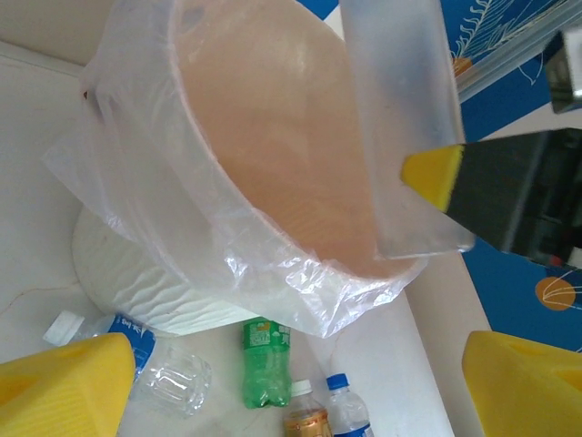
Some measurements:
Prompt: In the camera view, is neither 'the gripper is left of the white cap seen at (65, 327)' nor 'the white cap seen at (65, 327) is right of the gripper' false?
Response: no

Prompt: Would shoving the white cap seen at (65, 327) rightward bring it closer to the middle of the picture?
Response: yes

